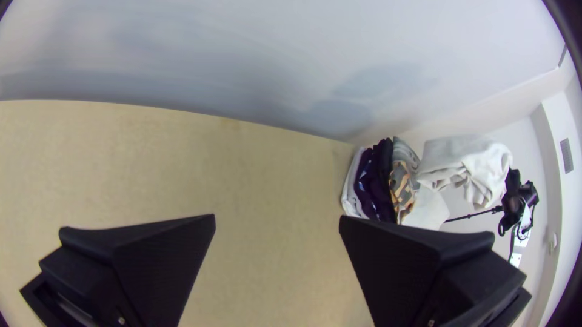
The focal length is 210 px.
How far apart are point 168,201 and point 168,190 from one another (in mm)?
16

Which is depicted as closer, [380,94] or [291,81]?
[291,81]

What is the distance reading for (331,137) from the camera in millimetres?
900

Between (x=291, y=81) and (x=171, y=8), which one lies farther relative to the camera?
(x=291, y=81)

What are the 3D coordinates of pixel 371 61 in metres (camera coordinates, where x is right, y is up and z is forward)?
(0.231, 0.259, 0.426)

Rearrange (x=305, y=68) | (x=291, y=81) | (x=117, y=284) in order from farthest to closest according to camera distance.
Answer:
(x=291, y=81)
(x=305, y=68)
(x=117, y=284)

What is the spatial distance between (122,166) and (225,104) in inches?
14.01

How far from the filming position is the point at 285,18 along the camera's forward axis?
0.299m

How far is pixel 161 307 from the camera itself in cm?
5.3

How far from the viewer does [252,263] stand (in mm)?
329

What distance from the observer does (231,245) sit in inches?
12.44

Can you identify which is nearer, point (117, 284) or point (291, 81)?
point (117, 284)

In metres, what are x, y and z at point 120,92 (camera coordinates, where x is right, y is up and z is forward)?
(-0.370, 0.179, 0.373)

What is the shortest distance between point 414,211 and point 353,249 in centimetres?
52.0

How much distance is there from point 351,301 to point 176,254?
1.856 ft

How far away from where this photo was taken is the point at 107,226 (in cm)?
20.6

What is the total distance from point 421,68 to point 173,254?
26.04 inches

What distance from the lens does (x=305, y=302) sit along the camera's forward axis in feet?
1.215

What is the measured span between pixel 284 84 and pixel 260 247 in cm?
38.5

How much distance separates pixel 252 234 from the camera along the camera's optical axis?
0.346 meters

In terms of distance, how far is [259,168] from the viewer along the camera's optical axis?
39.3cm

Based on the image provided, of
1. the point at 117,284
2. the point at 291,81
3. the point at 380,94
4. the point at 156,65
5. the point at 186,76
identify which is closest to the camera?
the point at 117,284

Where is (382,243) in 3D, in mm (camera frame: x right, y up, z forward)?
(40, -29, 68)
